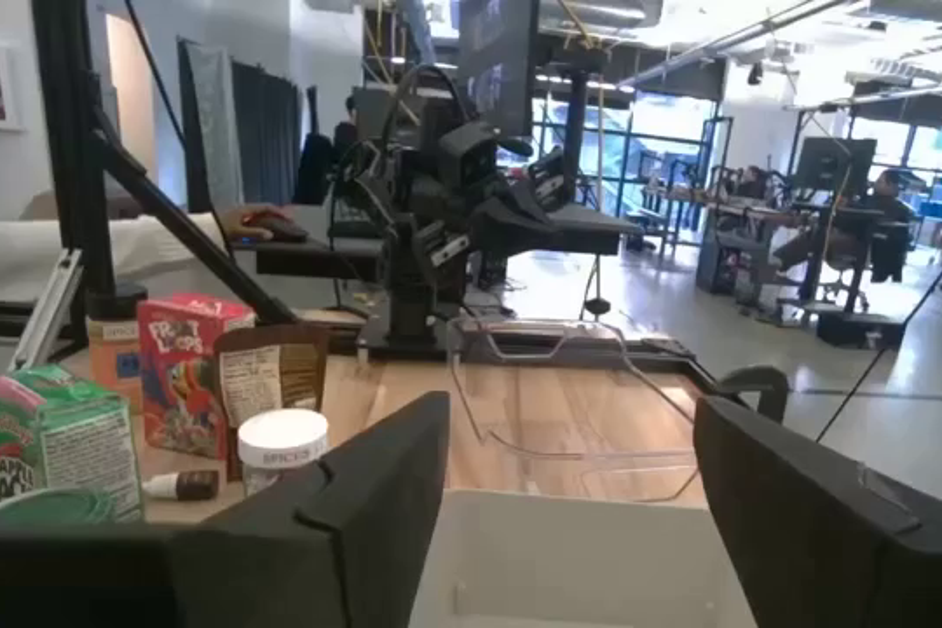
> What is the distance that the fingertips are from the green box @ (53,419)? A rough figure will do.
28cm.
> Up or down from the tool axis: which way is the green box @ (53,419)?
Down.
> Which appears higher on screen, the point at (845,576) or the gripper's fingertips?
The gripper's fingertips.
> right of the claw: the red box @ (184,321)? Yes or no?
No.
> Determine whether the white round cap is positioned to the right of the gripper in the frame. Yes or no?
No.
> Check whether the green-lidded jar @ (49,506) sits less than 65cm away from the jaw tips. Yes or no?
Yes.
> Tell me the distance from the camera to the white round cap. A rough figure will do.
29cm.
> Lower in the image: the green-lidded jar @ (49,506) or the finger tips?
The green-lidded jar @ (49,506).
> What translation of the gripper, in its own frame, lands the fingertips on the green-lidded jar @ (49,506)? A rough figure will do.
Left: 24cm / down: 12cm / forward: 12cm.
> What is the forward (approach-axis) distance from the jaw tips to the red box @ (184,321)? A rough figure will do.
30cm.
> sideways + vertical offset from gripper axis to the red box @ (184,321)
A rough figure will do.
Left: 28cm / down: 10cm.
